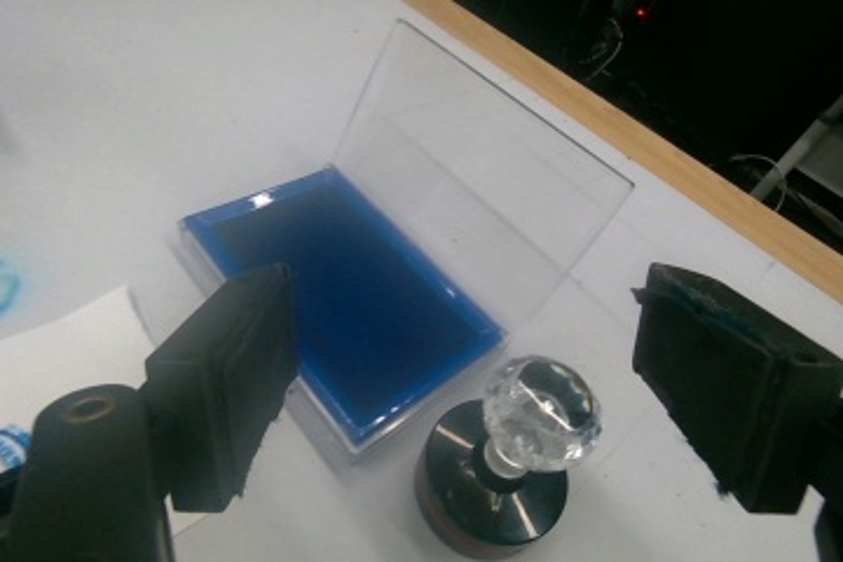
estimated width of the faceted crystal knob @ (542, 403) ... 33 millimeters
